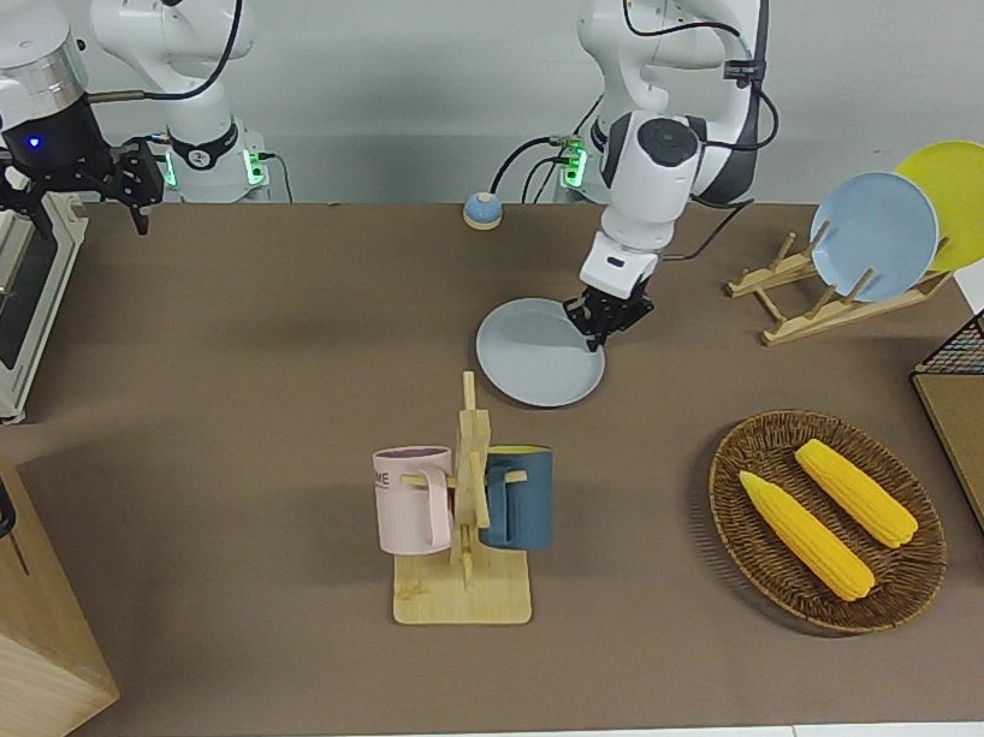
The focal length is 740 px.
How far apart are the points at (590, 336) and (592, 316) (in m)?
0.039
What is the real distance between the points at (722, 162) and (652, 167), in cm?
12.7
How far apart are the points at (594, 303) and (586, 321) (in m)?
0.057
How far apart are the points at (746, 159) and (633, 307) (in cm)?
24.8
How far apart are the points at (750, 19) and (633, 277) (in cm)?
31.9
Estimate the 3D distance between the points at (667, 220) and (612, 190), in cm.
7.3
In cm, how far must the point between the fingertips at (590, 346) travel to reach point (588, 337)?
3.6
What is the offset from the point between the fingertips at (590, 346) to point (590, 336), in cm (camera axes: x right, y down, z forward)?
-0.9, -1.6, -4.2
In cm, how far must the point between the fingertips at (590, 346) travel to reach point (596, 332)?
5.0
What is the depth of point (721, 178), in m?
0.885
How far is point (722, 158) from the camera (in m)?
0.878
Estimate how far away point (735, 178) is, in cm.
88.0
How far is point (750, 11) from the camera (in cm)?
84.0
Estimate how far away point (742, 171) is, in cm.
87.8
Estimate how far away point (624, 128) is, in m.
0.893
